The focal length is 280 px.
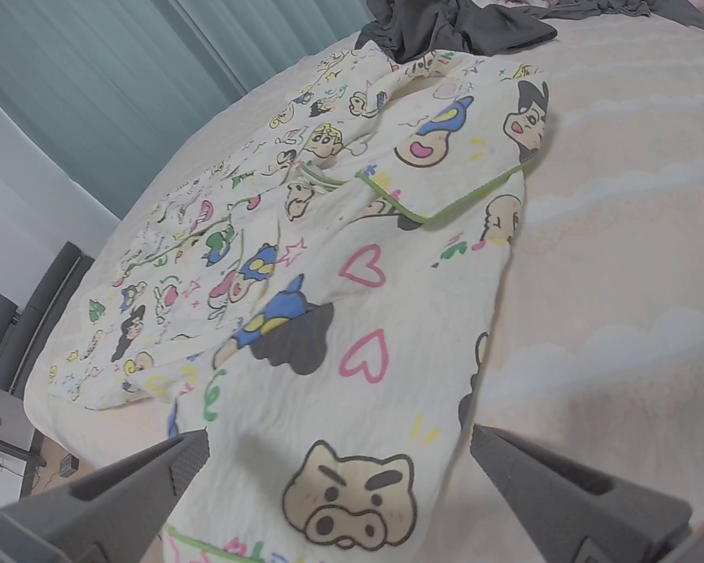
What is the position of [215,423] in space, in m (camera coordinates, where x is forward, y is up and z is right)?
(0.099, -0.058, -0.056)

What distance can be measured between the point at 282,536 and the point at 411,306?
0.104 metres

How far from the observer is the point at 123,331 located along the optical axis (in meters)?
0.243

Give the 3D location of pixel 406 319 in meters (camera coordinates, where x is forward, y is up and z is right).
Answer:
(0.114, -0.016, 0.022)

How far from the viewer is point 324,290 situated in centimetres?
12.1

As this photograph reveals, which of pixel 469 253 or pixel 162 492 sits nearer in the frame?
pixel 162 492

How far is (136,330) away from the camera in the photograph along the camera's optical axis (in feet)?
0.763

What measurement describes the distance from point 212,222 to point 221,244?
0.045 meters

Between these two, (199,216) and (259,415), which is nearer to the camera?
(259,415)

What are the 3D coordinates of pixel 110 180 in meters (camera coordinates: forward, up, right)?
(1.682, 0.822, -1.884)

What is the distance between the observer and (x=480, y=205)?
129mm

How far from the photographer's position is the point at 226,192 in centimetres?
28.6

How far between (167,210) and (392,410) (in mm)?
506

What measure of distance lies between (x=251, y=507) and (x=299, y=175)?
0.758 ft

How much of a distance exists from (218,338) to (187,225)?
254mm

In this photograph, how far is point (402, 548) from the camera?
0.219 ft

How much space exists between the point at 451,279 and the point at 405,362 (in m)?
0.039

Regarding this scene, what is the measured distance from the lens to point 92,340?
0.950ft

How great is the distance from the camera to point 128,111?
131.3cm

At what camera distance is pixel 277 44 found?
1153mm

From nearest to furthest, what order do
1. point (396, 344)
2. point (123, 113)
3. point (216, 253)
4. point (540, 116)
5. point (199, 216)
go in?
1. point (396, 344)
2. point (540, 116)
3. point (216, 253)
4. point (199, 216)
5. point (123, 113)

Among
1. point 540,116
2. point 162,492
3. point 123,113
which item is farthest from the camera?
point 123,113
